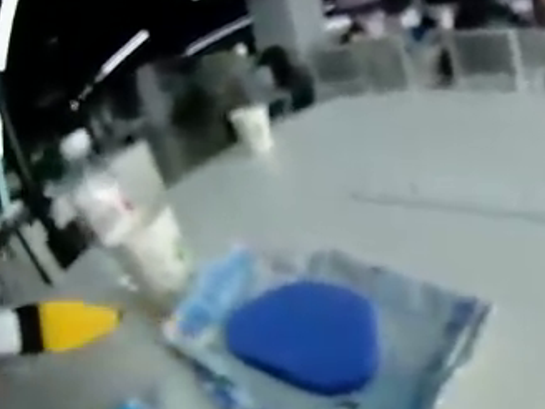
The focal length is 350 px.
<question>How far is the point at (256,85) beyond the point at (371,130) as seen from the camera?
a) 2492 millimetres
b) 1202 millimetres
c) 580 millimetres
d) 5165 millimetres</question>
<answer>a) 2492 millimetres</answer>
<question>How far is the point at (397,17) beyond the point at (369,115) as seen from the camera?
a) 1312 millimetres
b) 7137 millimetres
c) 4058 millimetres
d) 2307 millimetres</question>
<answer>d) 2307 millimetres</answer>
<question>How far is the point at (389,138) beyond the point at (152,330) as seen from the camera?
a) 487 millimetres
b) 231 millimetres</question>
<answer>b) 231 millimetres</answer>
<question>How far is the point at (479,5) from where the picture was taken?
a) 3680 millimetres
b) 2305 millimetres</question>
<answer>b) 2305 millimetres</answer>
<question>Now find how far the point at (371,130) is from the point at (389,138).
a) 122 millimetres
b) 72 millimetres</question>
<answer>b) 72 millimetres</answer>
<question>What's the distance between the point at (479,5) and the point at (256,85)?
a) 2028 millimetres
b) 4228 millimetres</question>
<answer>a) 2028 millimetres</answer>
